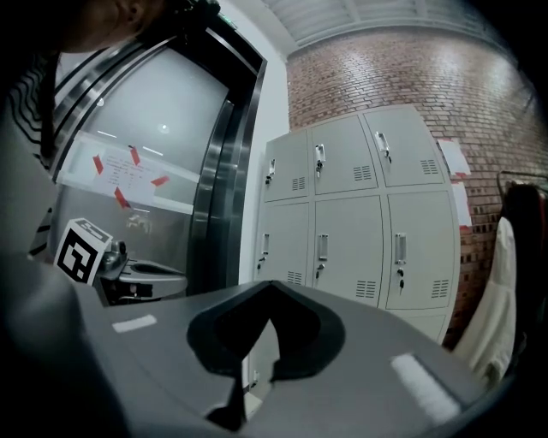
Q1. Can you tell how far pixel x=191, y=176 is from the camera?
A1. Approx. 62.1 centimetres.

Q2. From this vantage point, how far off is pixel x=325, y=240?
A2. Approx. 49.4 centimetres.

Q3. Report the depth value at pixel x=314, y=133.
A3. Approx. 60.8 centimetres.

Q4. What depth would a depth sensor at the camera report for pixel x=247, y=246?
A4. Approx. 66.3 centimetres.

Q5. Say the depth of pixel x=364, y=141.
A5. Approx. 45.7 centimetres.

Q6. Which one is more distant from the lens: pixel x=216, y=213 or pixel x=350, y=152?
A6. Pixel x=216, y=213.

